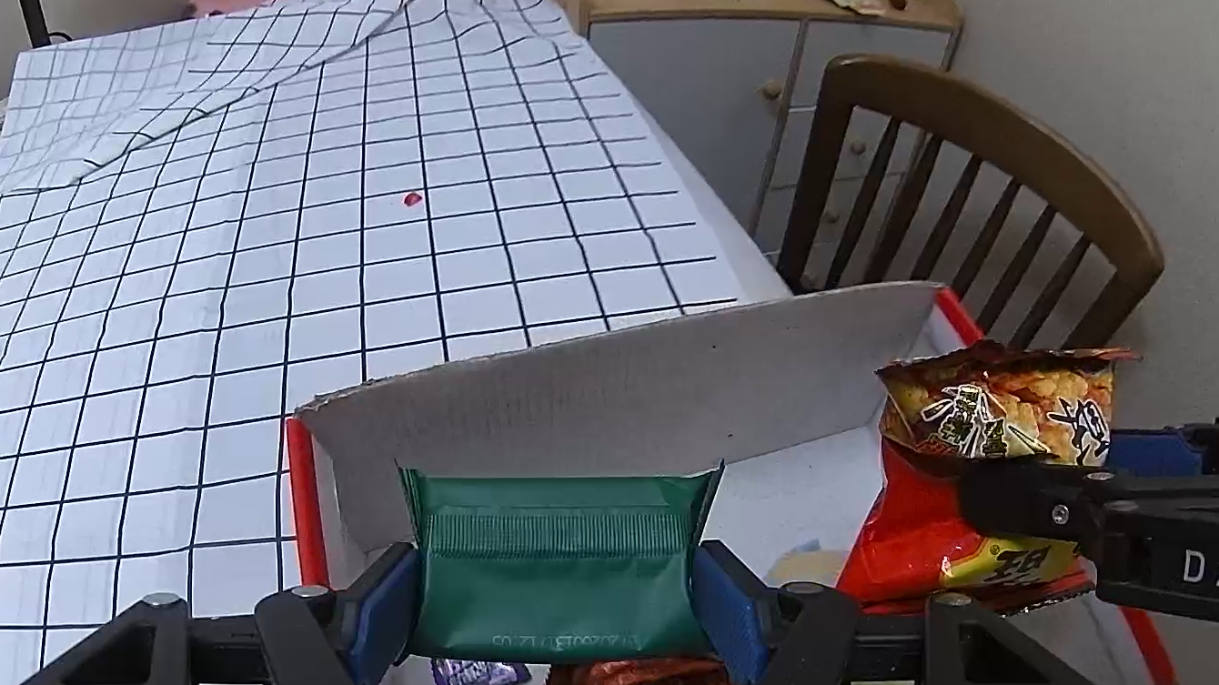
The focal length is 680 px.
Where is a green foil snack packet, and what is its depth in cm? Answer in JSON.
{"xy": [536, 569], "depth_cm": 14.4}
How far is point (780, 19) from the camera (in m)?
0.709
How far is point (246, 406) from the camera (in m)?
0.355
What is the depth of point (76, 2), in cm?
66.4
